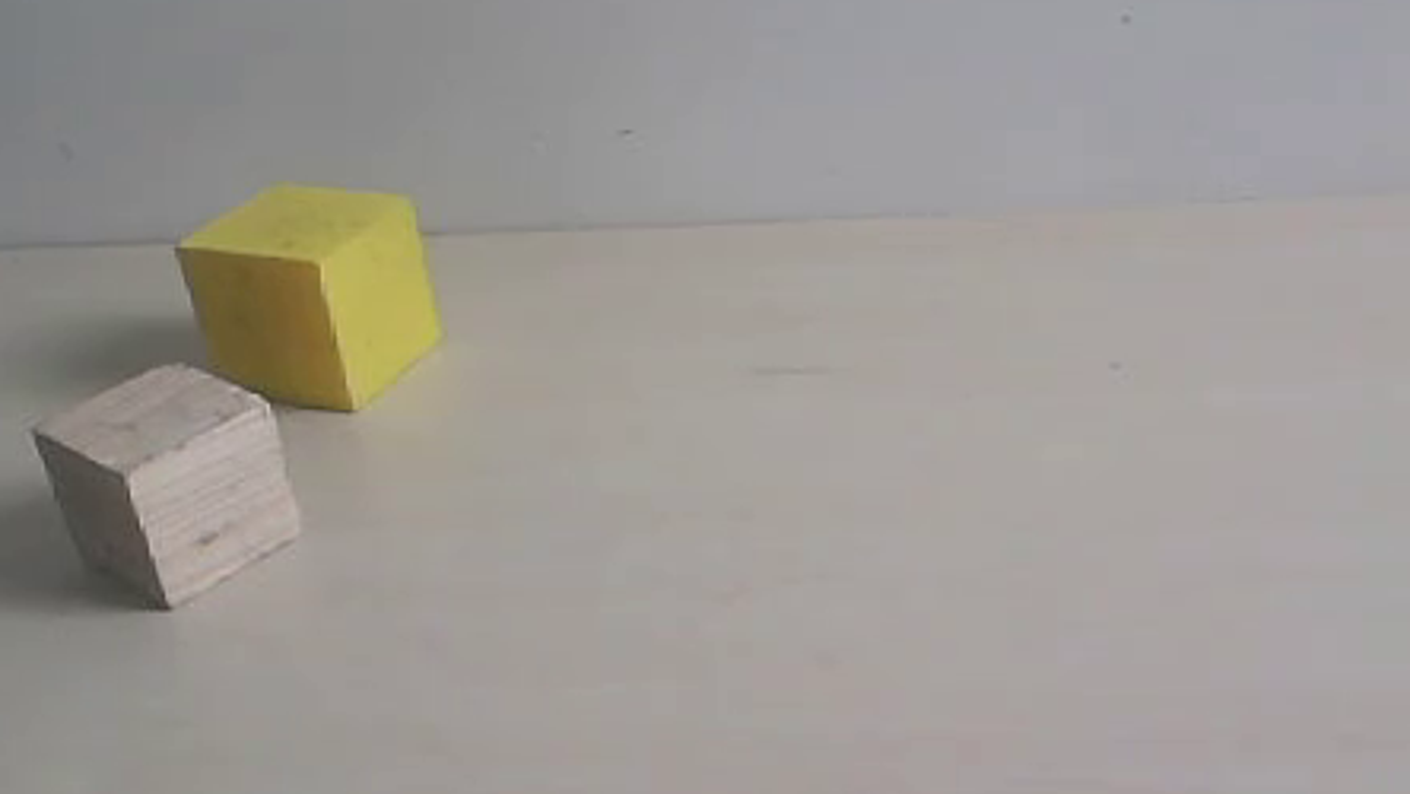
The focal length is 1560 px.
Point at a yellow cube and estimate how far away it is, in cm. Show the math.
Location: (312, 293)
Edge pixels: (202, 326), (424, 270)
Apparent size = √((424 - 202)² + (326 - 270)²) = 229 px
Physical size ≈ 8.1 cm
Distance from the camera = focal length × physical size / apparent size = 1560 × 8.1 / 229 = 55.2 cm
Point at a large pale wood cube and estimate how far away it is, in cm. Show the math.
Location: (163, 468)
Edge pixels: (70, 532), (279, 432)
Apparent size = √((279 - 70)² + (532 - 432)²) = 232 px
Physical size ≈ 7.2 cm
Distance from the camera = focal length × physical size / apparent size = 1560 × 7.2 / 232 = 48.4 cm
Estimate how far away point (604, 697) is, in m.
0.427
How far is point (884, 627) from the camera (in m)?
0.444
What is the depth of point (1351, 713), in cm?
40.3
